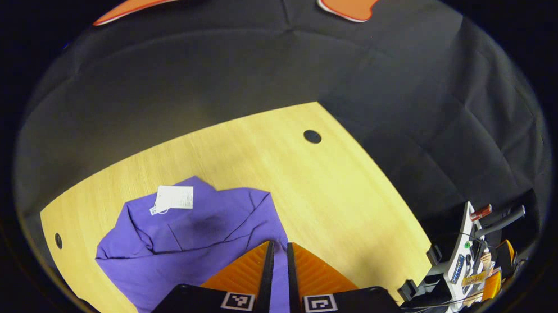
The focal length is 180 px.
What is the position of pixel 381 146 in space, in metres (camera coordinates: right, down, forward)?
(0.526, -0.069, 0.817)

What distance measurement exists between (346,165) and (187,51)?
521 mm

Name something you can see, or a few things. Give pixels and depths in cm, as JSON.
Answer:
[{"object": "wooden counter", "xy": [317, 193], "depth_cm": 43.9}, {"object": "purple garment", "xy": [187, 243], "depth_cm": 29.6}, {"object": "white tag", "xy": [173, 198], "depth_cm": 35.1}]

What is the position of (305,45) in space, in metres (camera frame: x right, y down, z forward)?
(0.059, -0.298, 0.340)

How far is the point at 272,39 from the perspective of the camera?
290 mm

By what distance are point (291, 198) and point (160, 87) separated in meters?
0.40

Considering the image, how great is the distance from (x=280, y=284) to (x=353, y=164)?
1.427 ft

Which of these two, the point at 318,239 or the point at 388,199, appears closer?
the point at 318,239

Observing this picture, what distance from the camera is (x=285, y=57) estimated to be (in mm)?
359

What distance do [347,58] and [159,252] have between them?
0.76 m

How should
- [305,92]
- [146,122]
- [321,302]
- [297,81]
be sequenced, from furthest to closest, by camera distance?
[305,92]
[297,81]
[146,122]
[321,302]

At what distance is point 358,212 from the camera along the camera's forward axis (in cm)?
42.3

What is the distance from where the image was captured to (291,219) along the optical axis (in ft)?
1.25

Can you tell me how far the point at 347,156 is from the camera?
1.797 ft

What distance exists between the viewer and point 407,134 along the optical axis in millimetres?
674

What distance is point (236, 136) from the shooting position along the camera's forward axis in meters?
0.51

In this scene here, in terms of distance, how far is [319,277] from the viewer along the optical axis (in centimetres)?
8.1
